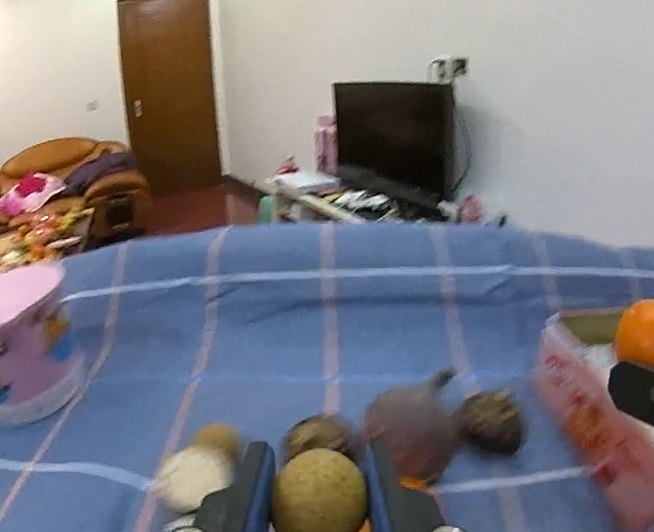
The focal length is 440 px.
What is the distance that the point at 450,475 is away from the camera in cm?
20.1

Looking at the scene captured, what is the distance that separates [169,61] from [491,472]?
14.577ft

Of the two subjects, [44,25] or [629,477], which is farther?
[44,25]

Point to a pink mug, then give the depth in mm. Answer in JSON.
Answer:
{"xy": [7, 350], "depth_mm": 218}

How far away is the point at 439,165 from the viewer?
1.570m

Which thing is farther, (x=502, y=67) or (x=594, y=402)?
(x=502, y=67)

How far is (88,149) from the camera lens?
331.7 cm

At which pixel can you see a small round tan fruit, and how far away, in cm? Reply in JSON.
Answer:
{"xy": [320, 501], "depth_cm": 9.1}

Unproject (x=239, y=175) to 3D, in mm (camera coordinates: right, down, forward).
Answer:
(-836, -894, 4166)

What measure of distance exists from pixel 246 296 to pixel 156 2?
14.430 ft

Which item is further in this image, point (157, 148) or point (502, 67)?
point (157, 148)

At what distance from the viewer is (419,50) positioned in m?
1.730

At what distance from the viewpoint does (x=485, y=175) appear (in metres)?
1.572

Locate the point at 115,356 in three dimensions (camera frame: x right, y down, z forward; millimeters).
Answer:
(-163, 65, 307)

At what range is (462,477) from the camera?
0.657ft

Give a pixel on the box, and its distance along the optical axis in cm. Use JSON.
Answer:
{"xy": [604, 429], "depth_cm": 18.7}

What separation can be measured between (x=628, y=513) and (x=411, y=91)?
65.54 inches

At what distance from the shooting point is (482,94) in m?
1.492

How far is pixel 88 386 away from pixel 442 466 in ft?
0.801

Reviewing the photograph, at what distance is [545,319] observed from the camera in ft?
1.026
